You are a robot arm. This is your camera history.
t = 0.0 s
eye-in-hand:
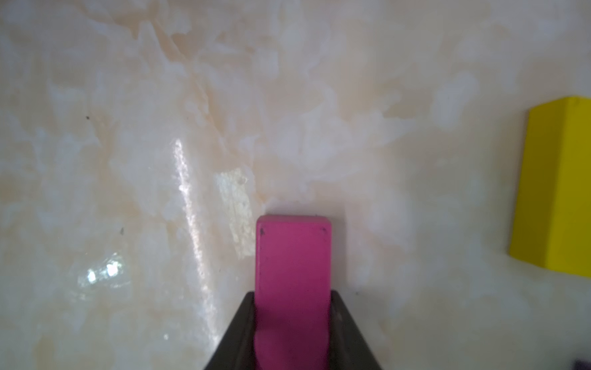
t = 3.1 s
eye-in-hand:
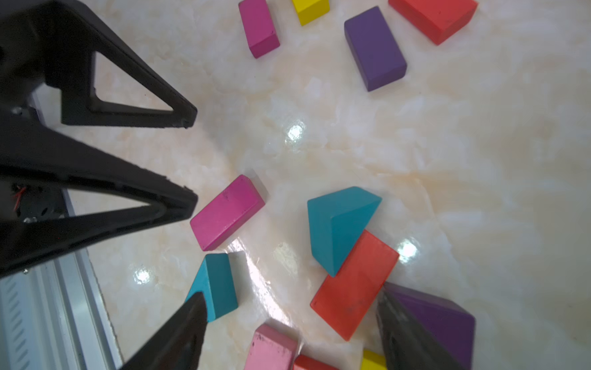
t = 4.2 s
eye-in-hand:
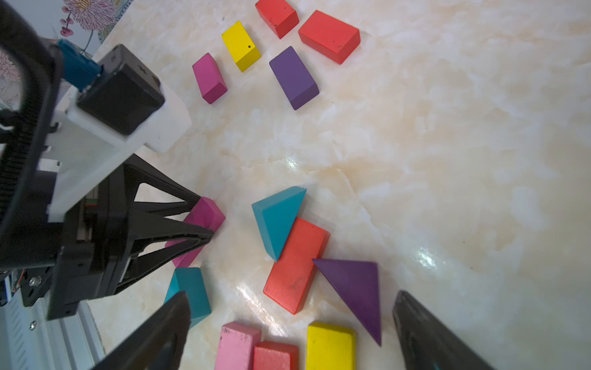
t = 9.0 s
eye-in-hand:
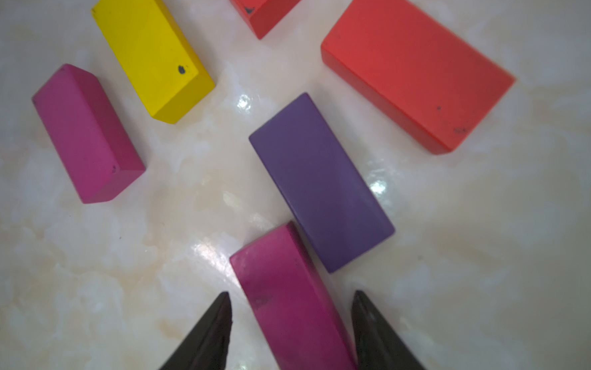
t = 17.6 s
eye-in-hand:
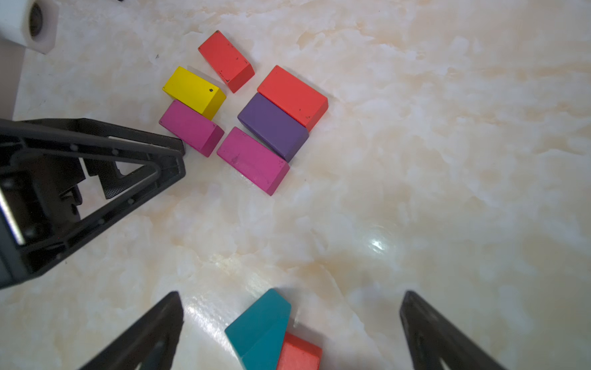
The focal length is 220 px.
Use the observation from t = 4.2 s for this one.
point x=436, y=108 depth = 17.9 centimetres
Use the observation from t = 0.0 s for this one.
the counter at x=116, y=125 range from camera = 10.1 centimetres
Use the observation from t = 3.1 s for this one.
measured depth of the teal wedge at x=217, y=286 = 15.6 centimetres
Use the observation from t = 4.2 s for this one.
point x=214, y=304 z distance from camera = 19.9 centimetres
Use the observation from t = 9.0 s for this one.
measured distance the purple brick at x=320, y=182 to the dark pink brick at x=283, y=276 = 3.5 centimetres
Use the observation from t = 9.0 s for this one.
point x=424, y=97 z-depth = 8.0 centimetres
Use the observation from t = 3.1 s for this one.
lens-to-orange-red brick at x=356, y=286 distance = 14.2 centimetres
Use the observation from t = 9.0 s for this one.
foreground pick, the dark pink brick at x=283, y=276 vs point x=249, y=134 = The dark pink brick at x=283, y=276
